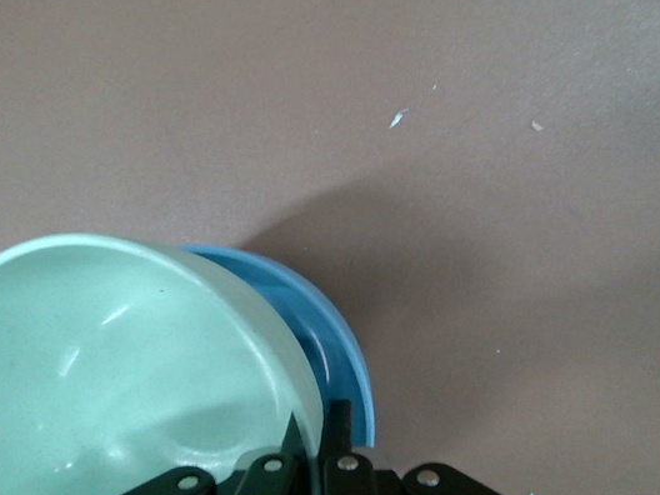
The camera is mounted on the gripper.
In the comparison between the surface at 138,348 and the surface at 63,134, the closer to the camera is the surface at 138,348.
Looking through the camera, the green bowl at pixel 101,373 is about 0.180 m away.
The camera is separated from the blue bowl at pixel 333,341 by 0.205 m.
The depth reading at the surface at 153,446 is 0.187 m.
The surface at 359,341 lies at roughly 0.225 m from the camera.
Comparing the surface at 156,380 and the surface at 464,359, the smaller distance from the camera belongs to the surface at 156,380.
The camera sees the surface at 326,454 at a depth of 0.124 m.
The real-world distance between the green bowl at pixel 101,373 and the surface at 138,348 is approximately 0.016 m.
